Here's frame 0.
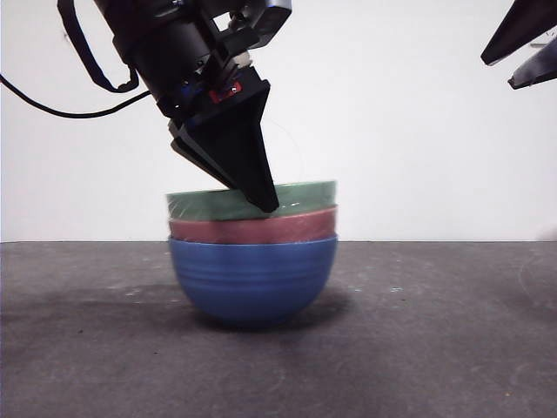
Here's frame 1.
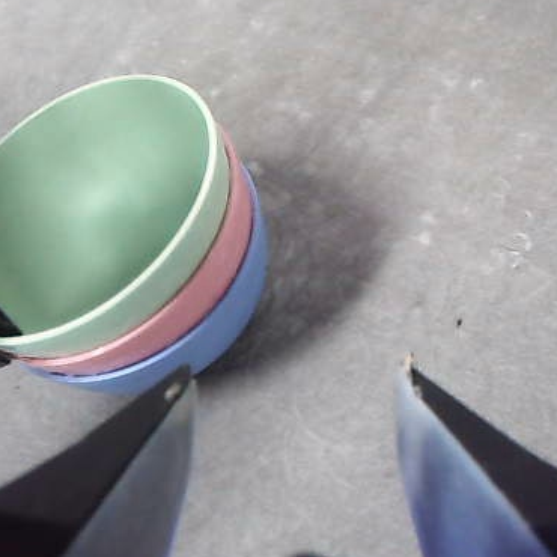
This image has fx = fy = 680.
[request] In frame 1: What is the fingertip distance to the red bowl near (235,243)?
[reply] roughly 6.9 inches
